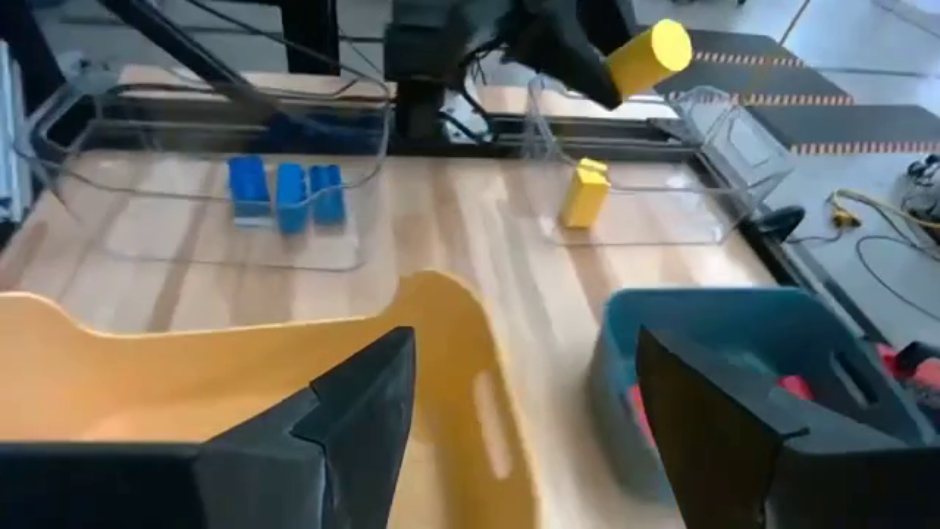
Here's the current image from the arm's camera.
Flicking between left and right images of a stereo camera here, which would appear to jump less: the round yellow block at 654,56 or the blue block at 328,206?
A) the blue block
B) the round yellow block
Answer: A
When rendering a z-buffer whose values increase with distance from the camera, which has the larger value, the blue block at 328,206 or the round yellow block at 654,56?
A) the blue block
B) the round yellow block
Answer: A
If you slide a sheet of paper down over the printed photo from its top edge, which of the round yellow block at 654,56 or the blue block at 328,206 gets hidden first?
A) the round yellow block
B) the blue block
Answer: A
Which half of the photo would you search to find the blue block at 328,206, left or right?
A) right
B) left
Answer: B
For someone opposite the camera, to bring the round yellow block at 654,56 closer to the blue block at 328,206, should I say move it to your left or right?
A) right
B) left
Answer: A
